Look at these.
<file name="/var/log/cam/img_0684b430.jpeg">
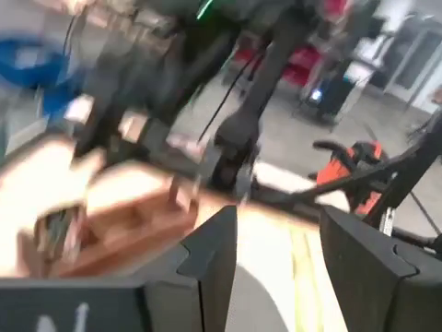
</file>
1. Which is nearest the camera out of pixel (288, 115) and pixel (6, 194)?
Pixel (6, 194)
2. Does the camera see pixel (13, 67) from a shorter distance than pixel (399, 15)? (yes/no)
Yes
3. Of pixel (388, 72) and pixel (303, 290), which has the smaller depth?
Pixel (303, 290)
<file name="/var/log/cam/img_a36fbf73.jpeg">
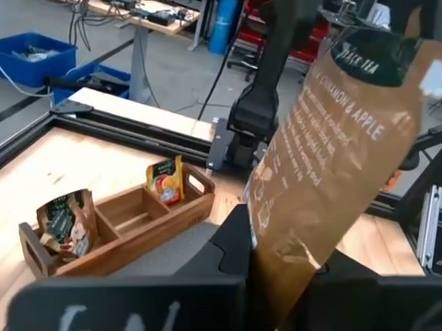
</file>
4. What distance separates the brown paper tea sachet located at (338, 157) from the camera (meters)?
About 0.06 m
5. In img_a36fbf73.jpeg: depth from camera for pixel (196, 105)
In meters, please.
About 2.78 m
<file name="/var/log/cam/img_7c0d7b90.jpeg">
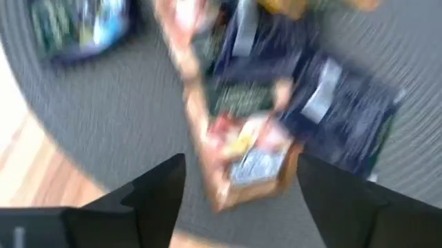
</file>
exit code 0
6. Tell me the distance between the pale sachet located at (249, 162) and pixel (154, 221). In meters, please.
About 0.07 m
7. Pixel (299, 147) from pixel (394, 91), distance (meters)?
About 0.08 m
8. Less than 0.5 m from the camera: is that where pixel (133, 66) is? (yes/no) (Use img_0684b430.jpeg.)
Yes
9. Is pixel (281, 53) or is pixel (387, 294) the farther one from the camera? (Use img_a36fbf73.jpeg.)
Pixel (281, 53)
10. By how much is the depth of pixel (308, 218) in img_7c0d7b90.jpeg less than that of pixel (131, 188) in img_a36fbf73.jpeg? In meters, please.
0.30 m
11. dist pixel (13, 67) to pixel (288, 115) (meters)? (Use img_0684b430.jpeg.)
About 2.84 m
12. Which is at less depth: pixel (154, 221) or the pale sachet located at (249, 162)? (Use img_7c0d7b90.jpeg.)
Pixel (154, 221)
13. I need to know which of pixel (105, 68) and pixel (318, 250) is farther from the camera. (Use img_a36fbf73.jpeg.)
Pixel (105, 68)
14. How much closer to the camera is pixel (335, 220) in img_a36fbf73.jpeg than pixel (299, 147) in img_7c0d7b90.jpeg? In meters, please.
0.07 m
